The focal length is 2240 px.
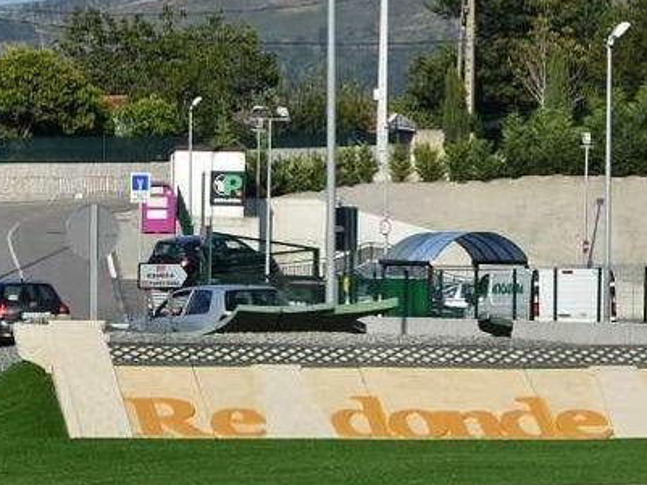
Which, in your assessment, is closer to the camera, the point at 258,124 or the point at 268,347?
the point at 268,347

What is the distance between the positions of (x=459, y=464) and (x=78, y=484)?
356cm

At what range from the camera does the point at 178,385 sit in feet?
79.9

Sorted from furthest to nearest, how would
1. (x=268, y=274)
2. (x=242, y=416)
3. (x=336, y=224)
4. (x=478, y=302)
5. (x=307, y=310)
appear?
(x=268, y=274), (x=478, y=302), (x=336, y=224), (x=307, y=310), (x=242, y=416)

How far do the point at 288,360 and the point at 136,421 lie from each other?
1.90 m

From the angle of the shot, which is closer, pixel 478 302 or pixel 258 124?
pixel 478 302

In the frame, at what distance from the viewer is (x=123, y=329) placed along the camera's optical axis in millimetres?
32571

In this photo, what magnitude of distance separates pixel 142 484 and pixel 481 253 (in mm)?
35570

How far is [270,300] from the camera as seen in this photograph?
1513 inches

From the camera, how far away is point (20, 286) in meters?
47.2

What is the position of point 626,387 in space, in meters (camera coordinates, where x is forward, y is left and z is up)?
(25.18, -3.41, -1.63)

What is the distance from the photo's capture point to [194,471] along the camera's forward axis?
20.7 metres

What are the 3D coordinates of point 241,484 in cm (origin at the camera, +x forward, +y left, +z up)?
(1931, 71, -208)

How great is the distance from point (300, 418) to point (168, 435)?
4.73ft

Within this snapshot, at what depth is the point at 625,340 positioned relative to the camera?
2997 centimetres

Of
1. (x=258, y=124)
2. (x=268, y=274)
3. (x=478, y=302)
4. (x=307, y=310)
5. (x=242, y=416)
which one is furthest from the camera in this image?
(x=258, y=124)

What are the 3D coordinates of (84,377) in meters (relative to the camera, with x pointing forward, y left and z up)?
(24.27, 2.58, -1.46)

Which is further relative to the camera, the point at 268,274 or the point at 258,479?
the point at 268,274

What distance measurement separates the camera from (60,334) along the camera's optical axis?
2470cm

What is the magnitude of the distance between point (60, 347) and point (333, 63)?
43.9 ft

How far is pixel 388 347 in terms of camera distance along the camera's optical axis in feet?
83.5

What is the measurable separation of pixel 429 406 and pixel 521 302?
2111cm

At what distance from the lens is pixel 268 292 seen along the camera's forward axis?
1519 inches
